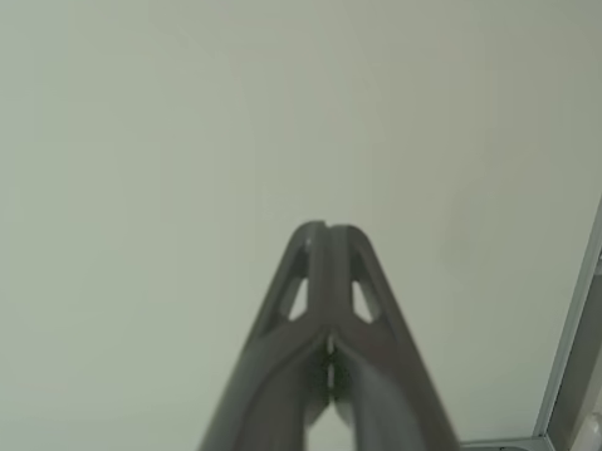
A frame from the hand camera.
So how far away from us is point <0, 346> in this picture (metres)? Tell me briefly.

The camera sees point <0, 346> at a depth of 0.776 metres.

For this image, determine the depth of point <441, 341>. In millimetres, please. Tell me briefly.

Looking through the camera, point <441, 341> is about 846 millimetres away.

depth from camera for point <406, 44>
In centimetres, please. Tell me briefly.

Seen from the camera, point <406, 44> lies at a depth of 63.1 centimetres.

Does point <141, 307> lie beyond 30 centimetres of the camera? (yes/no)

Yes.

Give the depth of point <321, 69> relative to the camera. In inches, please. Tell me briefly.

The range from the camera to point <321, 69> is 25.2 inches.

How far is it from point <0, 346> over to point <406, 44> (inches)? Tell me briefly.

The direct distance between point <0, 346> and point <406, 44> works out to 23.9 inches.

